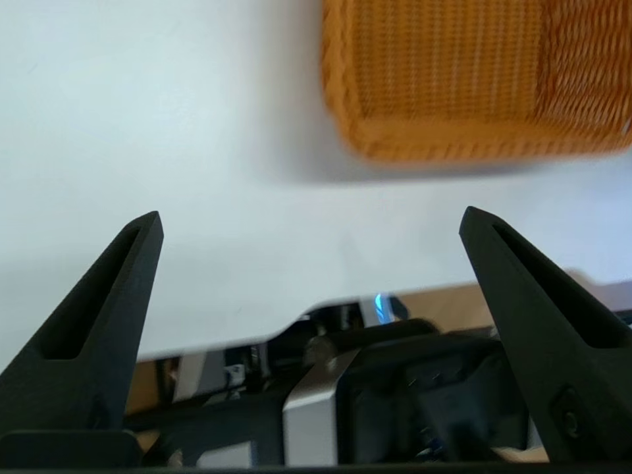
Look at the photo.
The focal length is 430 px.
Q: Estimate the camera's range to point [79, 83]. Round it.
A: It's about 29 cm away.
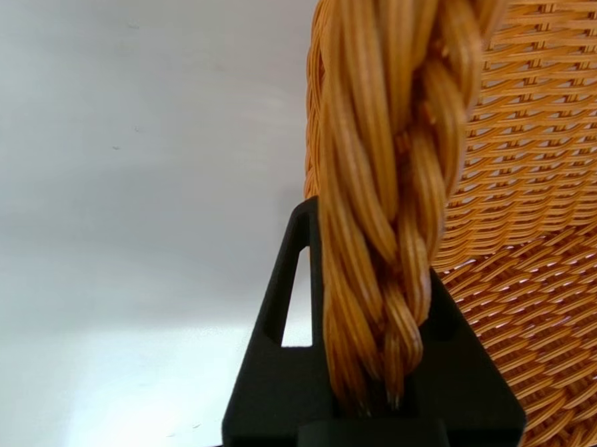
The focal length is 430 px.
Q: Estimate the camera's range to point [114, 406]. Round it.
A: It's about 26 cm away.
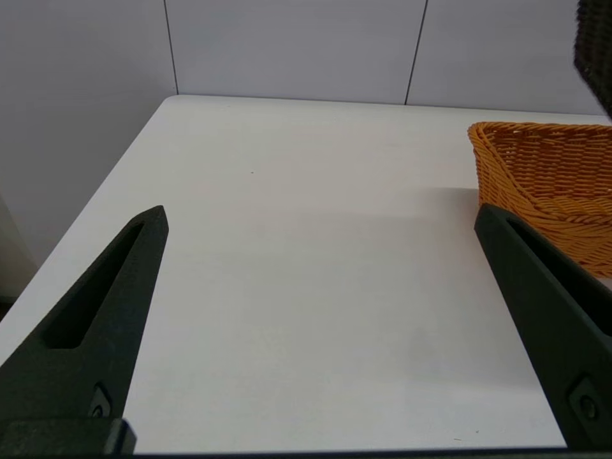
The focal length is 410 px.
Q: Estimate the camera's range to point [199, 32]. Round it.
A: It's about 64 cm away.
